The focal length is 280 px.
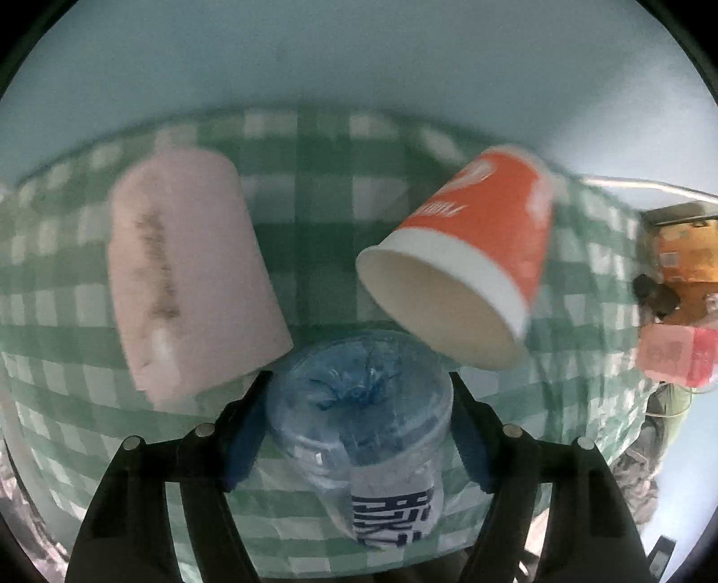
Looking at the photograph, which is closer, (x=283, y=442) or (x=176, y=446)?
(x=176, y=446)

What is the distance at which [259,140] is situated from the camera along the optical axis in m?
0.14

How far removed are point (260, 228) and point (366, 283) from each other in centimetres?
6.8

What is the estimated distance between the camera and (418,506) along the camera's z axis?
7.6 cm

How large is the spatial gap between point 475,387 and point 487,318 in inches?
4.13

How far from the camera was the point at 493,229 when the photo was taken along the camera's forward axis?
0.302 feet

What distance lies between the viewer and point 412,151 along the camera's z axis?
162mm

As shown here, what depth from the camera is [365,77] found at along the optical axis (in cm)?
12.5

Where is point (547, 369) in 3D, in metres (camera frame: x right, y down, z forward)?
(0.162, 0.058, 0.189)

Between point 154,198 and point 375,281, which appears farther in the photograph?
point 375,281

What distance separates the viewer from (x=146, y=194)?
0.07m

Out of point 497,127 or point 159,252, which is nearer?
point 159,252

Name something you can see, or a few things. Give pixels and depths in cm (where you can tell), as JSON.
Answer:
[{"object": "green checked tablecloth", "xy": [341, 148], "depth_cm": 15.3}, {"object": "clear plastic bottle", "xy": [359, 404]}, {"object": "orange paper cup", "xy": [476, 251], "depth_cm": 8.5}]

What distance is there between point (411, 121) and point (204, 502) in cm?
22.2

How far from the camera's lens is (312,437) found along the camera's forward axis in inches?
3.21

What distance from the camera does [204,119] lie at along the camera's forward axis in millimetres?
135

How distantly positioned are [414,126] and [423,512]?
21.7 centimetres

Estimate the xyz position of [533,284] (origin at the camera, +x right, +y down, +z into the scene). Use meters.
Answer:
(0.074, -0.007, 0.098)
